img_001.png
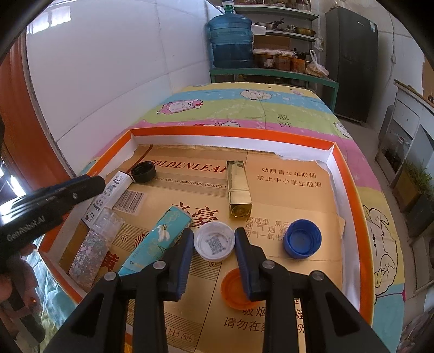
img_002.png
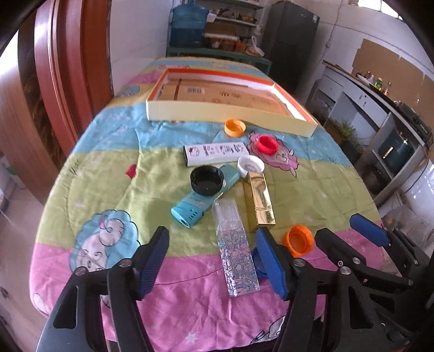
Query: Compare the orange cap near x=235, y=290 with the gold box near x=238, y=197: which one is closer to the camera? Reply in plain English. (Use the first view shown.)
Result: Checking the orange cap near x=235, y=290 against the gold box near x=238, y=197, the one with less depth is the orange cap.
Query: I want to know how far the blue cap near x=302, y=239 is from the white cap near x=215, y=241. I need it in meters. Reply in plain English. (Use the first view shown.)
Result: Measured in 3D, the distance from the blue cap near x=302, y=239 to the white cap near x=215, y=241 is 0.070 m.
